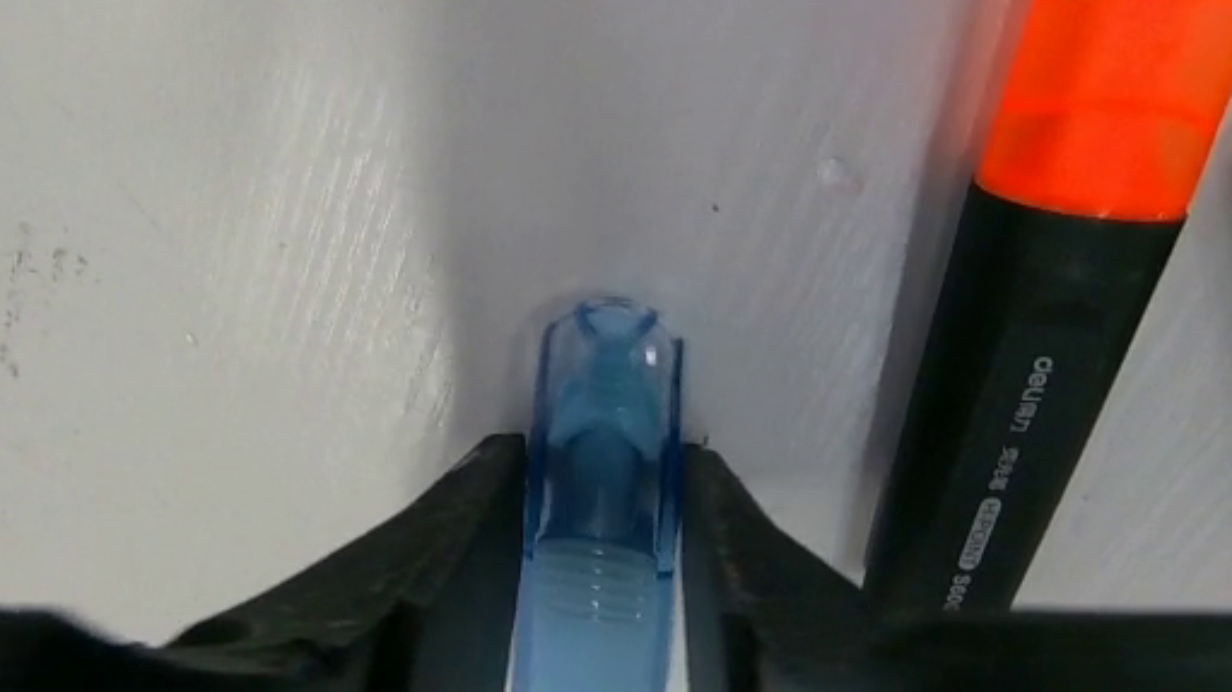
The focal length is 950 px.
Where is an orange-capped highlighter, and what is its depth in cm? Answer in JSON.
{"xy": [1144, 22], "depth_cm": 10.4}
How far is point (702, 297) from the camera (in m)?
0.137
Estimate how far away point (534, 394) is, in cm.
14.5
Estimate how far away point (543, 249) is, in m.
0.134
